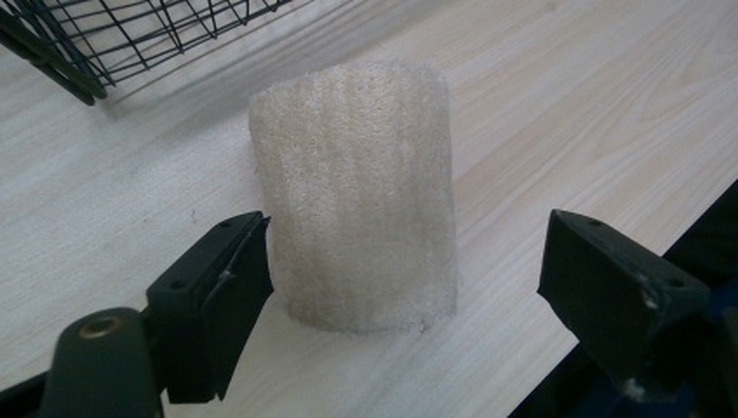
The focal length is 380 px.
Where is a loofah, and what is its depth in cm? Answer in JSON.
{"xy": [348, 124], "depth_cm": 10.0}
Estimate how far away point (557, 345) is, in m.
0.193
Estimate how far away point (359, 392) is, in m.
0.162
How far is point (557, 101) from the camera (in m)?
0.198
